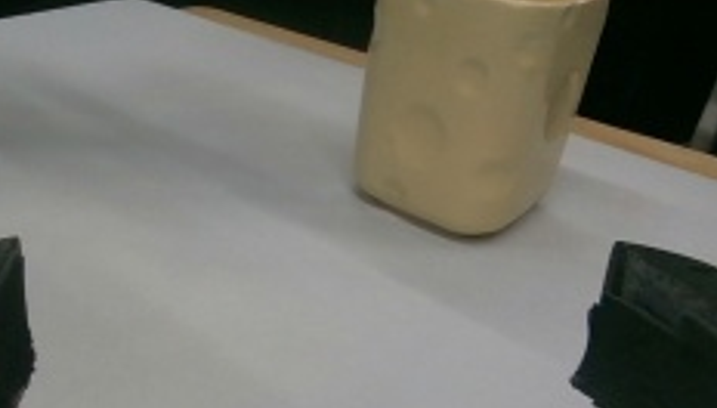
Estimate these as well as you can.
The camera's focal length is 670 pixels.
> How far is the spot at pixel (248, 378) to the cup at (474, 94), in inches? Number only.
6.0
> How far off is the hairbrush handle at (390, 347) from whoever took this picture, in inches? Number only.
No hairbrush handle in this image.
